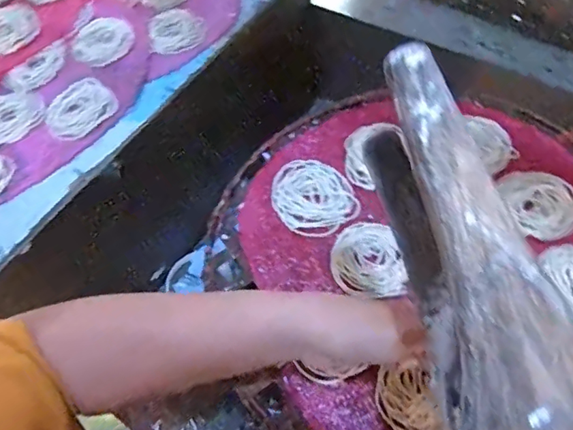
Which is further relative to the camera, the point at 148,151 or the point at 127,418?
the point at 127,418

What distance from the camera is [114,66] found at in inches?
22.04

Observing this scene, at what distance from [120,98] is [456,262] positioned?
0.446 meters

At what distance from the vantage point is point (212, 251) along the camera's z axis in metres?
0.469

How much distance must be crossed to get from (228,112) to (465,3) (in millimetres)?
444

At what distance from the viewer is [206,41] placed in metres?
0.572

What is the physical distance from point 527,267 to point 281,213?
0.998 feet

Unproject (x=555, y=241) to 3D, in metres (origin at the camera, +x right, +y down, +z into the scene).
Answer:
(0.235, 0.023, 0.426)

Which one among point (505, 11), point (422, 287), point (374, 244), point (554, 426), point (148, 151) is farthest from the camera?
point (505, 11)

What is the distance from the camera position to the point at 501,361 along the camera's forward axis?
18.4cm

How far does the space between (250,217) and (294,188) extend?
2.02 inches

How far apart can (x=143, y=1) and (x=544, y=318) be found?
59.8 centimetres

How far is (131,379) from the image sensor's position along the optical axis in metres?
0.320

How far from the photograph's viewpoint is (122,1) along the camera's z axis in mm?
626

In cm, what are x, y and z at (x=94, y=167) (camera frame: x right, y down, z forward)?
(-18.6, -4.7, 49.9)

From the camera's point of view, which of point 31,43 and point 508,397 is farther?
point 31,43

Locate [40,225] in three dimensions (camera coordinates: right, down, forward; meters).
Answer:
(-0.223, 0.009, 0.473)

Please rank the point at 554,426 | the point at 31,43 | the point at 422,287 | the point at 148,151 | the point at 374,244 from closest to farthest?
the point at 554,426
the point at 422,287
the point at 374,244
the point at 148,151
the point at 31,43

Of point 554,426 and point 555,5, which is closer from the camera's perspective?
point 554,426

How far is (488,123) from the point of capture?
485 millimetres

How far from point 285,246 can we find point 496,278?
28.6cm

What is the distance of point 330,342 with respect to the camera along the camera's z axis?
0.997 ft

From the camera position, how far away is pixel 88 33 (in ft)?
1.931
